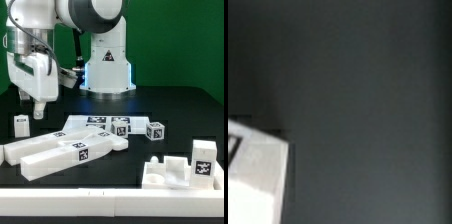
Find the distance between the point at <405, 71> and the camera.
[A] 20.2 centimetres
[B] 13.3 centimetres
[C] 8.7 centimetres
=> B
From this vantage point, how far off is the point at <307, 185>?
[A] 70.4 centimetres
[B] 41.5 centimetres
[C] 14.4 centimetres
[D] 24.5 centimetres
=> C
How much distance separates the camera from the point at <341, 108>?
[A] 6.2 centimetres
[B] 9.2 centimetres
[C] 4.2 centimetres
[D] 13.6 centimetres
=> D
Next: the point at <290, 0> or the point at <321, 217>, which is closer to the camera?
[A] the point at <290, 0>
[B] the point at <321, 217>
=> A
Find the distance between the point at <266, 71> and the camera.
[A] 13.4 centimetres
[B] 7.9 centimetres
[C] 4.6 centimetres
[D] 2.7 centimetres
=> A
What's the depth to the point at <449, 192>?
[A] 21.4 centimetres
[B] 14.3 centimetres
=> B
